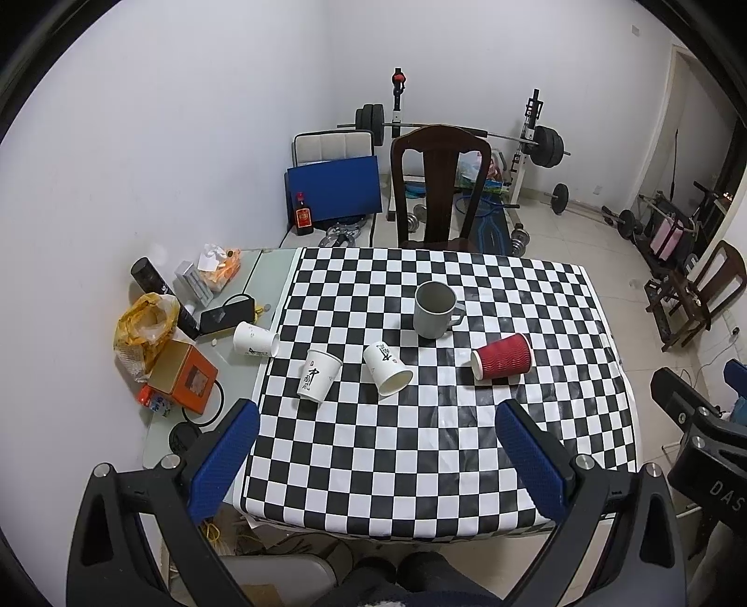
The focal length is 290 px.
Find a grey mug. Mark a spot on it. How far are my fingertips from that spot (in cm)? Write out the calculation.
Where the fingertips would meet: at (375, 391), depth: about 13.1 cm
Grey mug: at (437, 319), depth: about 55.4 cm
Forward = object depth - fingertip depth = 55.4 - 13.1 = 42.3 cm
Right of the fingertips: about 12.1 cm
Down from the fingertips: about -2.9 cm
Distance = sqrt(forward^2 + right^2 + down^2) = sqrt(42.3^2 + 12.1^2 + (-2.9)^2) = 44.1 cm
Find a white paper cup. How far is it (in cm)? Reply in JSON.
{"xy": [390, 374], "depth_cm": 49.7}
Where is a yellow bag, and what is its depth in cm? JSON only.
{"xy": [146, 325], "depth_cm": 44.3}
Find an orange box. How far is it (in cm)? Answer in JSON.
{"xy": [182, 374], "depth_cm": 46.0}
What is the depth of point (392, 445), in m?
0.488
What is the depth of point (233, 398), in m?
0.548
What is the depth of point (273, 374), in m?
0.579
